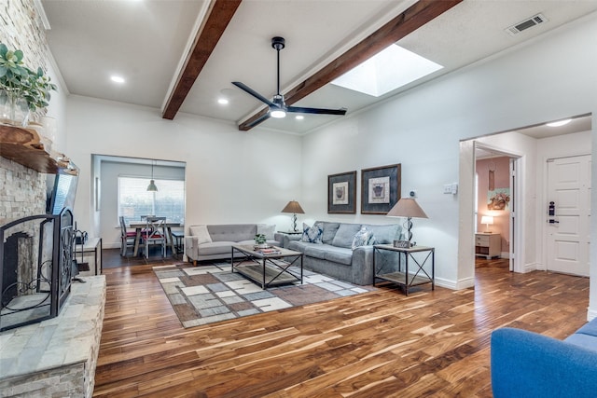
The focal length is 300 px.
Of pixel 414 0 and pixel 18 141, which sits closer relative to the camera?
pixel 18 141

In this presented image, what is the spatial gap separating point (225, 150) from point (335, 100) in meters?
2.80

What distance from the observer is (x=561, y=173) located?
5.60 metres

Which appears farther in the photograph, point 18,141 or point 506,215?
point 506,215

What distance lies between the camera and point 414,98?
4766 millimetres

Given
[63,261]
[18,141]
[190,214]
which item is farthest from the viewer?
[190,214]

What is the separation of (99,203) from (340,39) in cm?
772

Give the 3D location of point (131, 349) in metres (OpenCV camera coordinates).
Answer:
(-1.35, 1.22, 2.38)

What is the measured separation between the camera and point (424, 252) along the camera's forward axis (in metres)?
4.59

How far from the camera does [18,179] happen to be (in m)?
2.35

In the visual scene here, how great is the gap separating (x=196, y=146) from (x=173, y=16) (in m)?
3.53

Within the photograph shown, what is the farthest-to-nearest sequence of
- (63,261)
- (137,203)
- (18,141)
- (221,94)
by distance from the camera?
1. (137,203)
2. (221,94)
3. (63,261)
4. (18,141)

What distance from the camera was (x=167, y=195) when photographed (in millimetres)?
9172

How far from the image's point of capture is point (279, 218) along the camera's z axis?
24.4 feet

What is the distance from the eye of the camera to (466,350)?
2.41 meters

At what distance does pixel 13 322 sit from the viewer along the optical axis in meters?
1.92

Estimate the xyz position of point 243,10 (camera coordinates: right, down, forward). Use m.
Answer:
(-0.53, -1.85, 2.89)

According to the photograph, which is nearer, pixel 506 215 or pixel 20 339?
pixel 20 339

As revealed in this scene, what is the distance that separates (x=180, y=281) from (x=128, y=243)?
4.73 meters

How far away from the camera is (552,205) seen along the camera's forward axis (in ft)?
18.5

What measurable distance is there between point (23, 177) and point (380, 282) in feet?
14.4

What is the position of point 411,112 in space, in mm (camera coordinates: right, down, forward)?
(1848, -1415, 4812)

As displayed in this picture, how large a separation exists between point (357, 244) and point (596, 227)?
2745 mm
